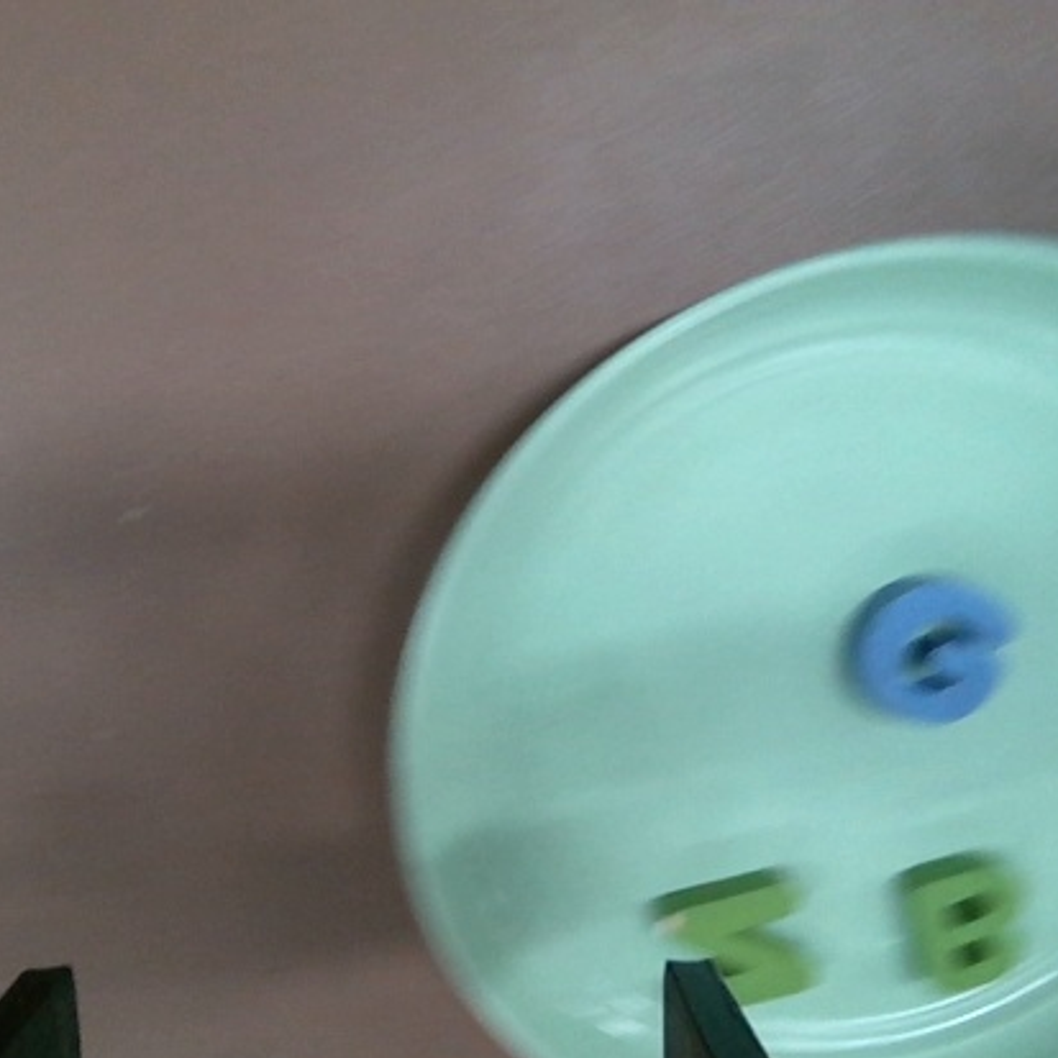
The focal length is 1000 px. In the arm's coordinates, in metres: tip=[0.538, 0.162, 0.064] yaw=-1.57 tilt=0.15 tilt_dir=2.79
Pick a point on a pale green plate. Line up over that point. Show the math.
Pale green plate: pixel (636, 644)
Where the gripper would land: (401, 803)
Gap right in the picture ~ 0.052 m
Gap up in the picture ~ 0.040 m
Picture right, in the arm's axes = (cos(yaw), sin(yaw)) = (cos(-1.57), sin(-1.57)) = (0.001, -1.000)
Picture up, in the arm's axes = (-sin(yaw), cos(yaw)) = (1.000, 0.001)
Move = gap right * picture right + gap up * picture up = 0.052 * (0.001, -1.000) + 0.040 * (1.000, 0.001) = (0.040, -0.052) m
Target = tip + move = (0.538, 0.162) + (0.040, -0.052) = (0.578, 0.110) m
Distance to move = sqrt(0.040**2 + (-0.052)**2) = 0.066 m
Already lined up (within 0.02 m)? 0.066 >= 0.02, so no
